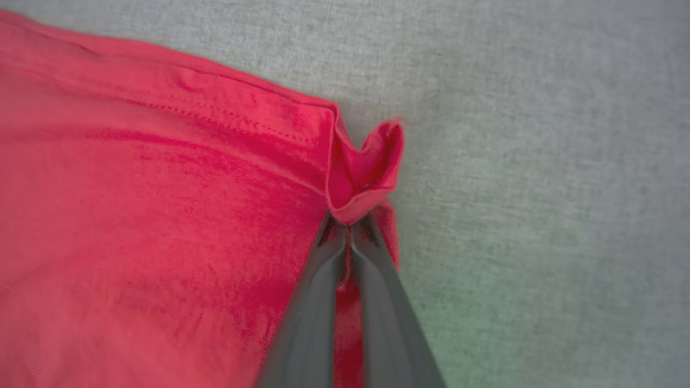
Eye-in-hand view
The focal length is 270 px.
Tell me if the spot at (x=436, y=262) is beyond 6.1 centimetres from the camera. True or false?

True.

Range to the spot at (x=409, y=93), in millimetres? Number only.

91

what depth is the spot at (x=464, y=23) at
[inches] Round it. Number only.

3

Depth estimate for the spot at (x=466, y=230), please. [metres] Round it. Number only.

0.09

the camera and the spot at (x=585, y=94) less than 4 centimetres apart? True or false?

False.

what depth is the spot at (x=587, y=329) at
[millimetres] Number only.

87

